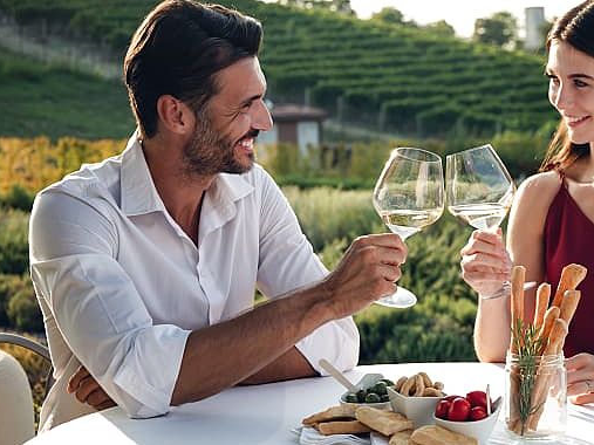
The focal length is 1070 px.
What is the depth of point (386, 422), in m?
1.609
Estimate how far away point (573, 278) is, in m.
1.685
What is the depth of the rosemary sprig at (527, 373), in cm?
161.9
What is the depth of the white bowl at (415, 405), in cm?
162.5
